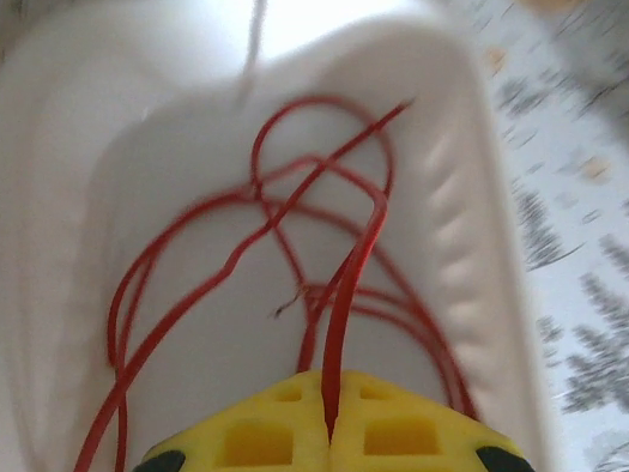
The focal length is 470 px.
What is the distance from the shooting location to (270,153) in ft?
0.673

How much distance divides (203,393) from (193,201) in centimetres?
8.0

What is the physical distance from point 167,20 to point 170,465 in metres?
0.147

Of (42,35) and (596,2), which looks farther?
(596,2)

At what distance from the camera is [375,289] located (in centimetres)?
19.2

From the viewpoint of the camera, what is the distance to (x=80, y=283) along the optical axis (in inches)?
7.19

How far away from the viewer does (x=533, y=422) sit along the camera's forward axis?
0.413 ft

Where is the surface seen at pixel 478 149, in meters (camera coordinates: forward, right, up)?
(0.144, 0.051, 0.027)

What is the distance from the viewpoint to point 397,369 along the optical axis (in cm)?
18.7

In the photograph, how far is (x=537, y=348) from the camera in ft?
0.414

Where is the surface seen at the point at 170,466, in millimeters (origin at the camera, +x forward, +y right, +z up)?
(63, -19, -30)

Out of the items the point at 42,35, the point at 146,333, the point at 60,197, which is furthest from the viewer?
the point at 146,333

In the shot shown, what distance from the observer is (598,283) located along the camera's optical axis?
0.616ft

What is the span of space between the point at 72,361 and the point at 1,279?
4.4 cm

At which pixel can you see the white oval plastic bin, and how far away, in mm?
(44, 291), 163 mm

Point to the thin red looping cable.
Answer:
(346,279)

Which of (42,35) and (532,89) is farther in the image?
(532,89)

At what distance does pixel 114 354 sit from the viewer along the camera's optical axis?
193 millimetres

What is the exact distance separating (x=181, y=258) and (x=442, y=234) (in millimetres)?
109
